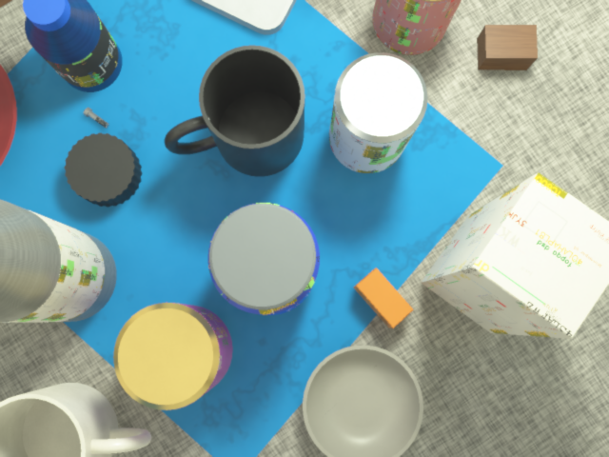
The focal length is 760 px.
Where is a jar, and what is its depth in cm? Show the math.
Location: (264, 259)
Edge pixels: (208, 258), (319, 258)
Size in the image = 319 - 208 = 111 px
Actual size ≈ 7.4 cm
Depth = focal length · actual size / size in the image = 760 · 7.4 / 111 = 50.7 cm
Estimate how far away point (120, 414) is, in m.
0.630
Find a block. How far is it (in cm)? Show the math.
Location: (506, 47)
Edge pixels: (477, 47), (537, 47)
Size in the image = 537 - 477 = 60 px
Actual size ≈ 5.0 cm
Depth = focal length · actual size / size in the image = 760 · 5.0 / 60 = 63.3 cm
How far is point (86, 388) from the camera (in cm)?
61.6
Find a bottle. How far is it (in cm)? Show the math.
Location: (73, 42)
Edge pixels: (44, 58), (100, 20)
Size in the image = √((100 - 44)² + (58 - 20)²) = 68 px
Actual size ≈ 5.1 cm
Depth = focal length · actual size / size in the image = 760 · 5.1 / 68 = 57.0 cm
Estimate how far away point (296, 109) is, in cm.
63.8
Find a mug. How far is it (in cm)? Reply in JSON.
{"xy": [55, 428], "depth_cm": 62.4}
